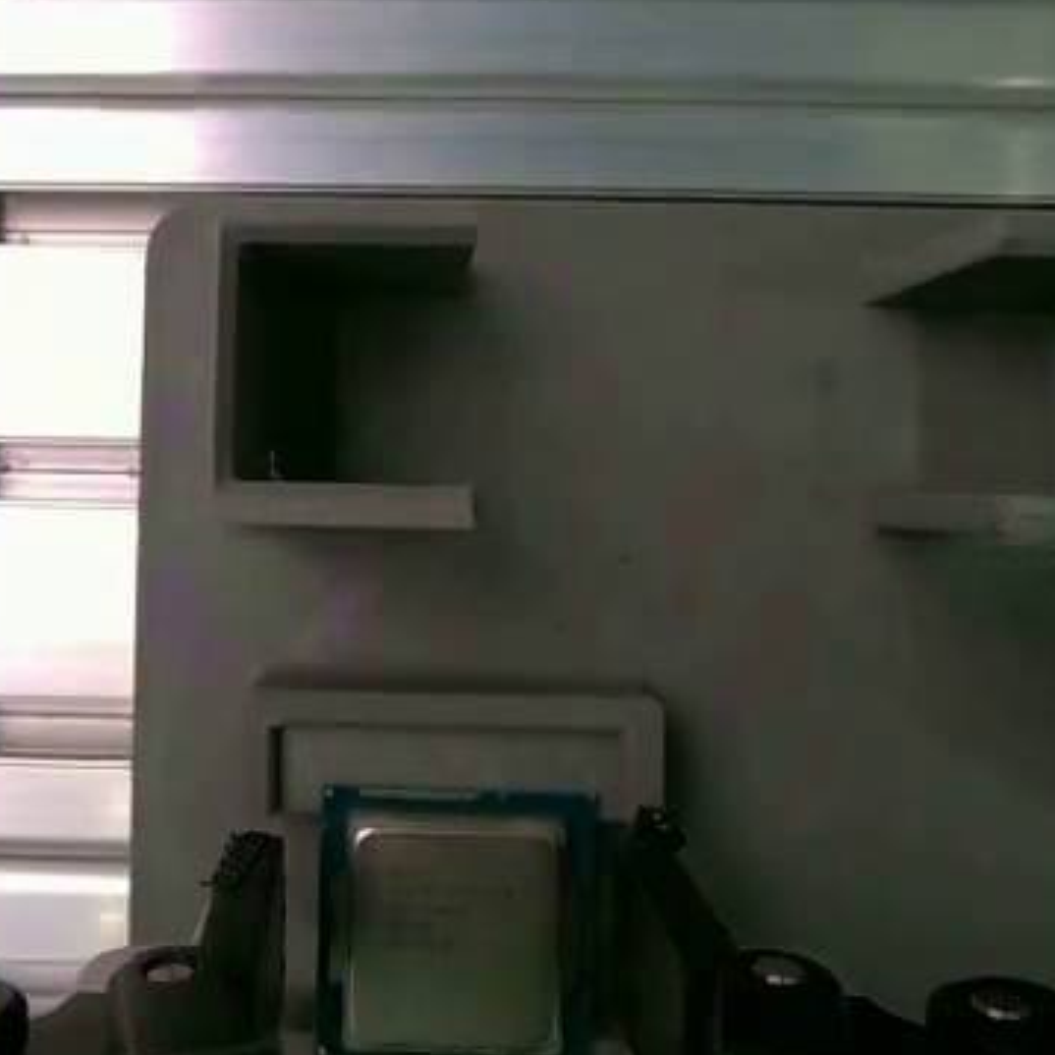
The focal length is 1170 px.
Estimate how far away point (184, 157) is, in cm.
18.5
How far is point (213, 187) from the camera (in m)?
0.185
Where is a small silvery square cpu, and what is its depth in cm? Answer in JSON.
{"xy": [458, 891], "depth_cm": 15.7}
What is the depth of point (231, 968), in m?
0.116
